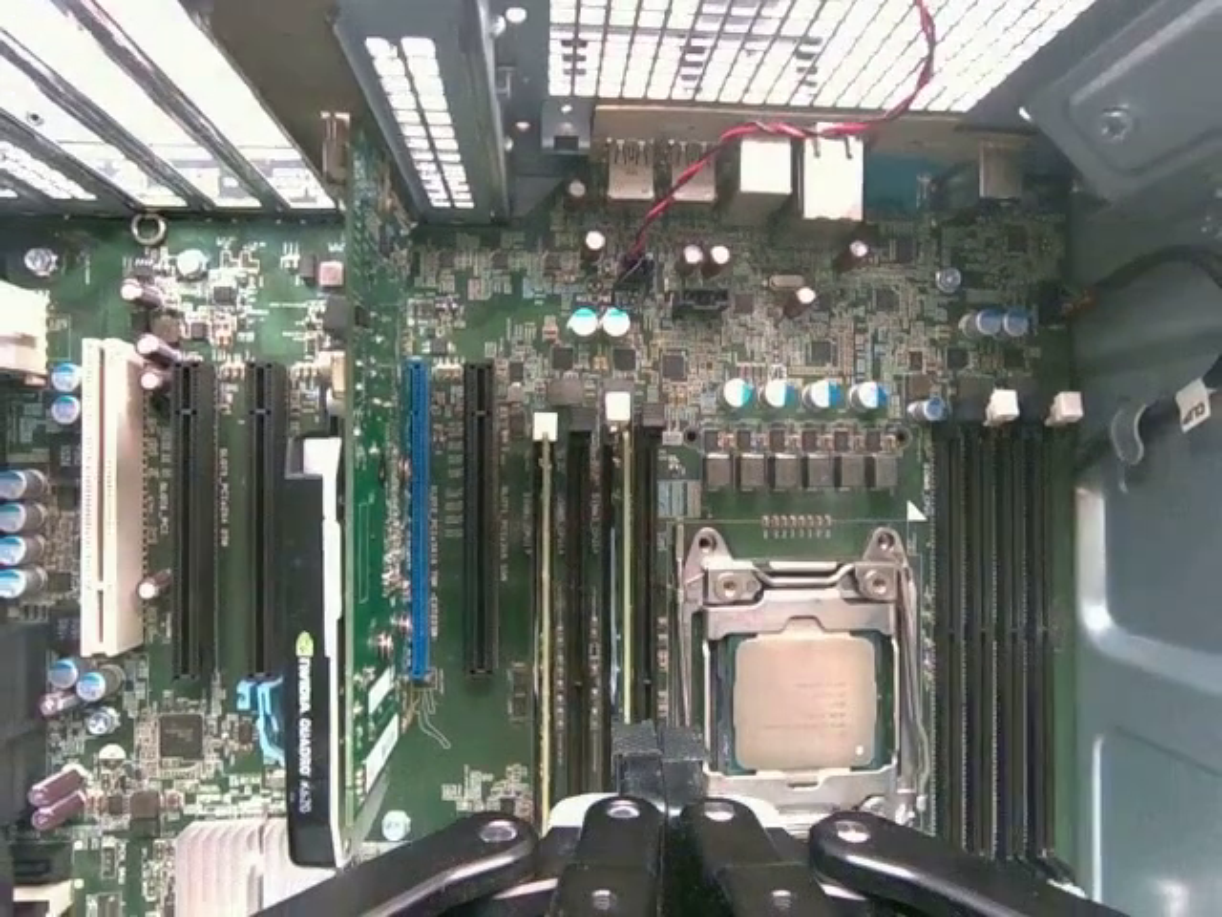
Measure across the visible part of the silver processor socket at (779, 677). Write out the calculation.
True size ~ 7.5 cm
Opposite edges: (674, 686), (916, 666)
Size in pixels = sqrt((916 - 674)**2 + (686 - 666)**2) = 243 px
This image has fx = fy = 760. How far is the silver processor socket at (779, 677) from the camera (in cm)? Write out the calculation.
Distance = focal length * true size / size in pixels = 760 * 7.5 / 243 = 23.5 cm
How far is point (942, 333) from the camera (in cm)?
23.6
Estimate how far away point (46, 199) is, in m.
0.204
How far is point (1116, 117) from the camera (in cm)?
17.1
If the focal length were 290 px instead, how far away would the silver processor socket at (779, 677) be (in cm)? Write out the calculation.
Distance = focal length * true size / size in pixels = 290 * 7.5 / 243 = 9.0 cm
